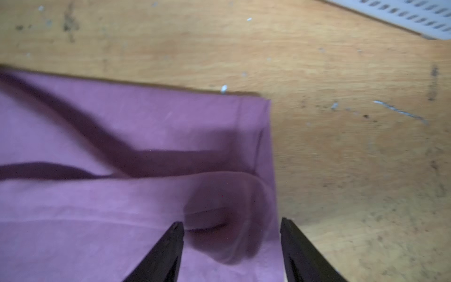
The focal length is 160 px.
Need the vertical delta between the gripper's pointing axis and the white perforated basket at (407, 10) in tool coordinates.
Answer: 12.5 centimetres up
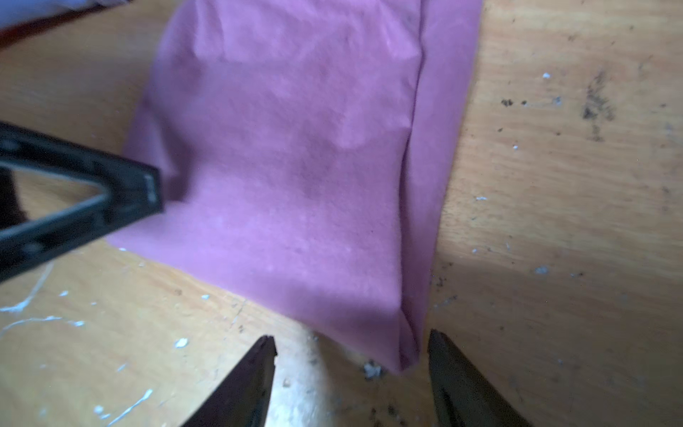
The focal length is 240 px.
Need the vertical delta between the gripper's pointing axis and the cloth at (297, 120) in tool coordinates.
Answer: 7.2 centimetres up
